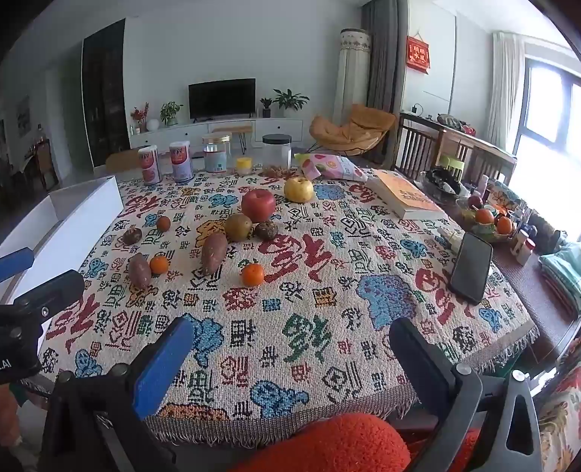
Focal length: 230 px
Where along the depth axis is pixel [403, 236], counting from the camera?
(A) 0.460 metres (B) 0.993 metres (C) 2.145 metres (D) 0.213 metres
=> (A)
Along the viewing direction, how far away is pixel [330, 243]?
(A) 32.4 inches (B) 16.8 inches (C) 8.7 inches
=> (B)
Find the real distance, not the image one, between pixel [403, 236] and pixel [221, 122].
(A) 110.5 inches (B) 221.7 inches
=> (A)
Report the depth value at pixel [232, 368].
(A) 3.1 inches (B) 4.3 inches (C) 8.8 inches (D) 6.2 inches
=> (C)
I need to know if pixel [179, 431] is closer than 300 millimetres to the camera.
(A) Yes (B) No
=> (A)
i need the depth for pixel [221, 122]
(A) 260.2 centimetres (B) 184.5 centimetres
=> (A)
